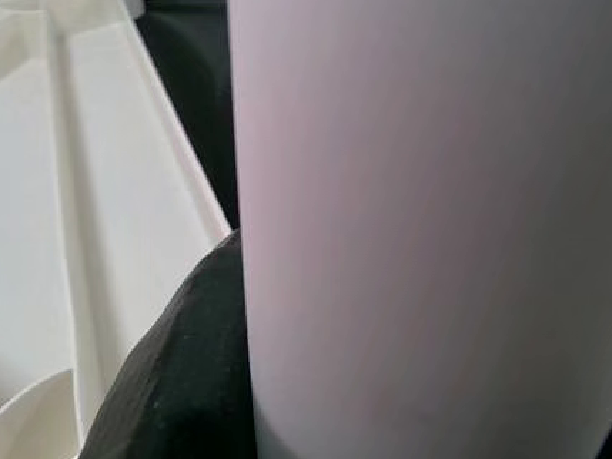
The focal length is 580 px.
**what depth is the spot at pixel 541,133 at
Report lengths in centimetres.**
The spot at pixel 541,133 sits about 4.7 cm away.

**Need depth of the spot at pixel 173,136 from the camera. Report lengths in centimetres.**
Estimated at 24.9 cm.

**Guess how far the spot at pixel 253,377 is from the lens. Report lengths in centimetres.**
I'd say 6.1 cm.

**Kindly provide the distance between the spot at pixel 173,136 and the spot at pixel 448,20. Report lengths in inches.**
I'd say 8.6 in.

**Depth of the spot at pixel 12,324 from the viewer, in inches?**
7.0 in from the camera.

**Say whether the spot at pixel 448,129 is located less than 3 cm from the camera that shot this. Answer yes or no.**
No.

